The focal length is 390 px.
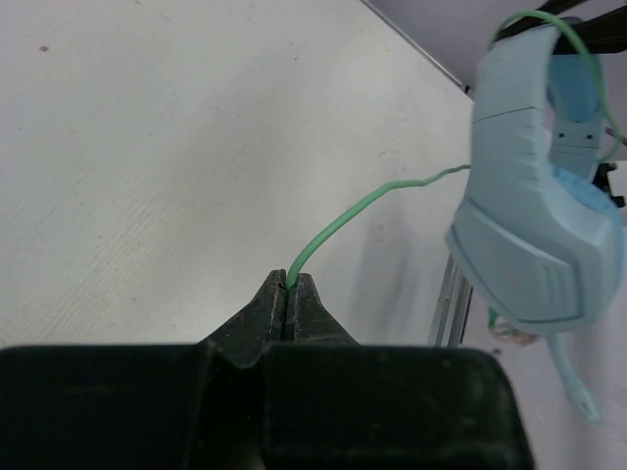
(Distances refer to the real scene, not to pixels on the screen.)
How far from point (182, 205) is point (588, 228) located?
1.010ft

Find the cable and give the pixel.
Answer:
(333, 230)

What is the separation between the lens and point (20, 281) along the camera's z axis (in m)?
0.281

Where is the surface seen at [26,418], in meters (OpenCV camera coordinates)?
(-0.023, 0.015, 0.031)

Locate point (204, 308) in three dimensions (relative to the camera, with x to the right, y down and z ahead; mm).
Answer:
(-89, 62, 337)

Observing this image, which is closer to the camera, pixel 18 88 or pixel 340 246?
pixel 18 88

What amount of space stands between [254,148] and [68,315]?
0.770 ft

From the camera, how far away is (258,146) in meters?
0.415

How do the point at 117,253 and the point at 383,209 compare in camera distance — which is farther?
the point at 383,209

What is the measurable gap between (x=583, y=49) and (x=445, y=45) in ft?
1.528

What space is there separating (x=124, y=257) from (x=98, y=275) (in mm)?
25

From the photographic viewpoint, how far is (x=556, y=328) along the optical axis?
24.4cm

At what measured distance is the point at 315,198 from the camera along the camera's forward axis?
0.429m

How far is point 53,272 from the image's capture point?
0.293 m

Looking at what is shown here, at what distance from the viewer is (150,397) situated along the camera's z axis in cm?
3.2

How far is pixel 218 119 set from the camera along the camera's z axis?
1.321 ft

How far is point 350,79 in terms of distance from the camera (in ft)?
1.695

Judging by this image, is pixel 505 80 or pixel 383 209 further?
pixel 383 209
